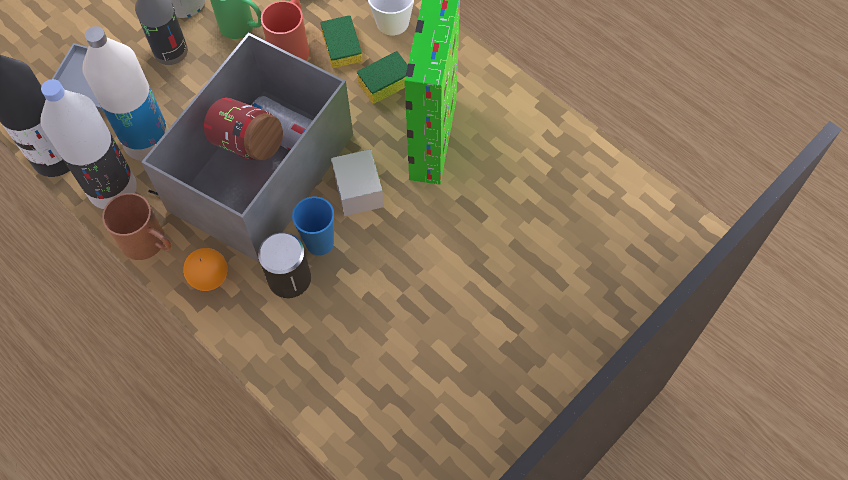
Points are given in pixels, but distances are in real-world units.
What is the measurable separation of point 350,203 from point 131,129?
39.7cm

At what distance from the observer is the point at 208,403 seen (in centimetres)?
243.6

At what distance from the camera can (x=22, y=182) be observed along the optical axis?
8.917ft

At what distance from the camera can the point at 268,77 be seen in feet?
5.871

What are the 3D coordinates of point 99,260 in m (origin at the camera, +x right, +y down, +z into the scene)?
(-0.861, 0.054, 2.611)

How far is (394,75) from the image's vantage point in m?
1.815

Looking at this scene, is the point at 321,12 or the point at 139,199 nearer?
the point at 139,199

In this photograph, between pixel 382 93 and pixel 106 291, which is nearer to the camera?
pixel 382 93

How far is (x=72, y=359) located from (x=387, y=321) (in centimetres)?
119.6

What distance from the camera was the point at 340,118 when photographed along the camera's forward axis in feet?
5.613

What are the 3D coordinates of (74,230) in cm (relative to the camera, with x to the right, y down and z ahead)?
(-94.2, -2.6, 265.1)

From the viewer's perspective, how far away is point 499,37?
114.93 inches

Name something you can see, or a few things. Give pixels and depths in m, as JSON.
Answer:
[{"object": "mug", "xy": [130, 219], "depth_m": 1.716}, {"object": "box", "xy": [431, 88], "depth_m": 1.494}]

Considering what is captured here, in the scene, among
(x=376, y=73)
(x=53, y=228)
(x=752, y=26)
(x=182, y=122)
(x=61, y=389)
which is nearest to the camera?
(x=182, y=122)

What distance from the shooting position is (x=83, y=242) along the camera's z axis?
263.5cm

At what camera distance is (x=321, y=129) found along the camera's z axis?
1658 millimetres

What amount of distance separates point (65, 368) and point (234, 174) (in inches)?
39.75

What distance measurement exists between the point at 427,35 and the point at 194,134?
45.3 centimetres
